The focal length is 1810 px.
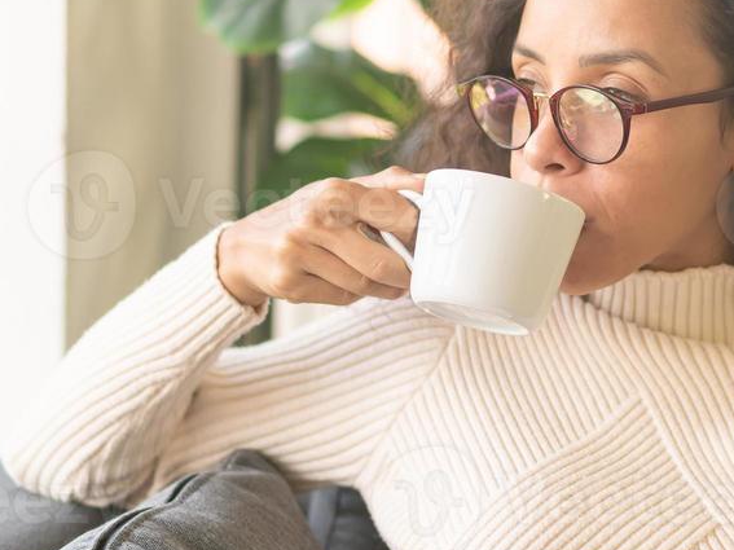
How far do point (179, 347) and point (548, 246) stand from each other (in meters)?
0.38

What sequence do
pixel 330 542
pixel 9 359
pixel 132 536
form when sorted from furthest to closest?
pixel 9 359 > pixel 330 542 > pixel 132 536

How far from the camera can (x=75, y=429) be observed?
160 centimetres

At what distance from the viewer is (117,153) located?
8.48ft

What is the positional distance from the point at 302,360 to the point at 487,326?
11.4 inches

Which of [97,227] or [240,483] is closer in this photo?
[240,483]

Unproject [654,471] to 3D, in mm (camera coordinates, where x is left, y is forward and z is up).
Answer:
(-239, 1499, -164)

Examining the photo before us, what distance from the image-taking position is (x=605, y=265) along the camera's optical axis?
152 cm

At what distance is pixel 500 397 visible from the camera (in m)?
1.55

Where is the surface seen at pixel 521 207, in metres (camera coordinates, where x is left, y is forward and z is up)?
(-0.11, 1.30, 0.05)

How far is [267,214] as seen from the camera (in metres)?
1.53

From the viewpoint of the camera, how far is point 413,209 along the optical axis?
1.46 metres

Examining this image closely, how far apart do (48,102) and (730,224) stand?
3.65ft

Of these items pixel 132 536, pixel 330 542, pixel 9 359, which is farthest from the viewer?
pixel 9 359

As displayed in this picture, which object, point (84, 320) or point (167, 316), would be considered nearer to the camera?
point (167, 316)

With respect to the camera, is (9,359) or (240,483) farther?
(9,359)

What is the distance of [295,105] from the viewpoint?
2552 mm

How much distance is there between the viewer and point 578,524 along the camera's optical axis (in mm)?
1457

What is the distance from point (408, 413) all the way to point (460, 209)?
0.31 meters

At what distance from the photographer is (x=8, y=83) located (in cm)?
243

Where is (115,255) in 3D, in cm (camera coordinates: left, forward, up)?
(35, 259, 3)

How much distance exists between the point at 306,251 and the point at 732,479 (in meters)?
0.40

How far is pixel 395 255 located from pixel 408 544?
0.25 meters
